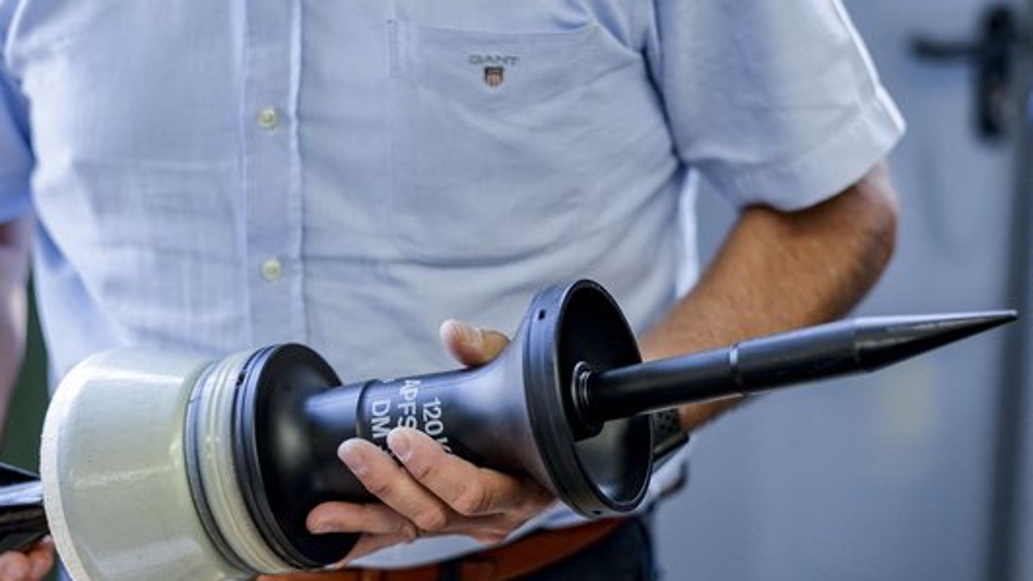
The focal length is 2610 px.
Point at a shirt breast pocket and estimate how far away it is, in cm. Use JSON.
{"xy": [499, 136], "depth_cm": 171.4}
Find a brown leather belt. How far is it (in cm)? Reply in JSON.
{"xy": [420, 578], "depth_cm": 178.2}
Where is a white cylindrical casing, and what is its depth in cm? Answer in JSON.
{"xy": [131, 488], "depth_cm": 142.3}
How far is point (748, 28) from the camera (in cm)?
168.8
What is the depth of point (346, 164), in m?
1.725
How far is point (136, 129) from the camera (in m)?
1.751
